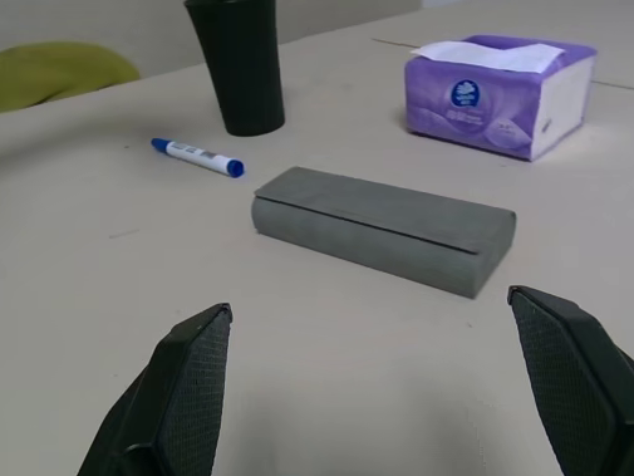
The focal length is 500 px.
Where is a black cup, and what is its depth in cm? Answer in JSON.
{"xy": [235, 21], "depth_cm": 41.5}
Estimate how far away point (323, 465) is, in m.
0.193
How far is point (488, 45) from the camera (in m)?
0.404
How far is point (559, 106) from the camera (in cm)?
37.7
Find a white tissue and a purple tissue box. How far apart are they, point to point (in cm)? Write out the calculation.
White tissue: pixel (534, 57), depth ≈ 36.2 cm
Purple tissue box: pixel (517, 113), depth ≈ 36.5 cm
Gap across the image ≈ 4.3 cm
Depth gap = 36.5 - 36.2 = 0.3 cm
Distance = √(gap across the image² + depth gap²) = √(4.3² + 0.3²) = 4.3 cm
